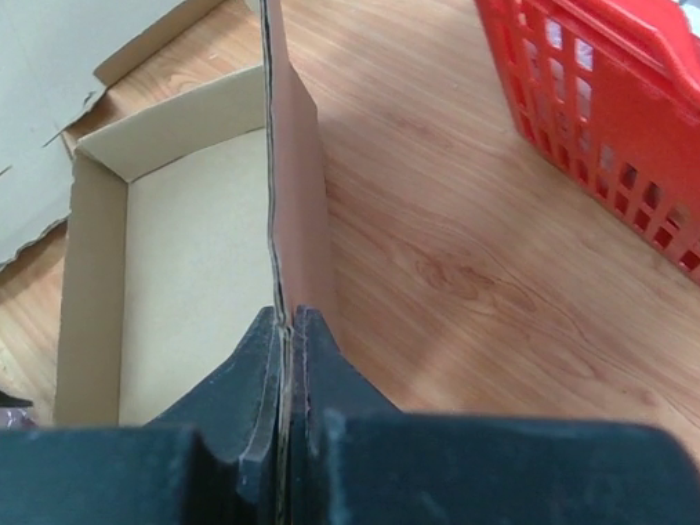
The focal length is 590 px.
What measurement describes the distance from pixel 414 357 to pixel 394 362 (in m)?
0.015

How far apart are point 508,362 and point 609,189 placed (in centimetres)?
12.3

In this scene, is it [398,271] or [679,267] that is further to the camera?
[398,271]

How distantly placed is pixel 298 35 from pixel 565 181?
0.242 metres

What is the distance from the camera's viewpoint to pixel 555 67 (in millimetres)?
279

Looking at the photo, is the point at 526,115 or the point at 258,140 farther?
the point at 258,140

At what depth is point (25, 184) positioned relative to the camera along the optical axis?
52.3 centimetres

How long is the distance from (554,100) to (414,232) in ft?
0.483

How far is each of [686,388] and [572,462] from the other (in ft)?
1.273

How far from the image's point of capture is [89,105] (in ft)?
1.716

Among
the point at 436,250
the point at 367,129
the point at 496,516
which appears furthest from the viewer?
the point at 367,129

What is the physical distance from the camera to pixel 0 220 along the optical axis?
51.9 cm

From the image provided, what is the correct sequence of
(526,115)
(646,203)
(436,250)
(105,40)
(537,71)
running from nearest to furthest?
(537,71) → (646,203) → (526,115) → (436,250) → (105,40)

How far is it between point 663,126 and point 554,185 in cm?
17.4

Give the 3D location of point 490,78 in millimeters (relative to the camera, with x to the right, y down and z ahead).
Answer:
(101, -134, 440)

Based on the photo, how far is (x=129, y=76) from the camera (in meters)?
0.523

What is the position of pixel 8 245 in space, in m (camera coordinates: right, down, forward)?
(-0.301, -0.015, 0.491)

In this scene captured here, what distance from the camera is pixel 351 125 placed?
0.458m

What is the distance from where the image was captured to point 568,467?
0.111 ft

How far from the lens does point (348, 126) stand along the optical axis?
0.458m

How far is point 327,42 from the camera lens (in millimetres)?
480

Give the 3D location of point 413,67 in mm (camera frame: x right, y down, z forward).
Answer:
(47, -150, 457)

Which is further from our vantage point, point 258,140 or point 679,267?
point 258,140
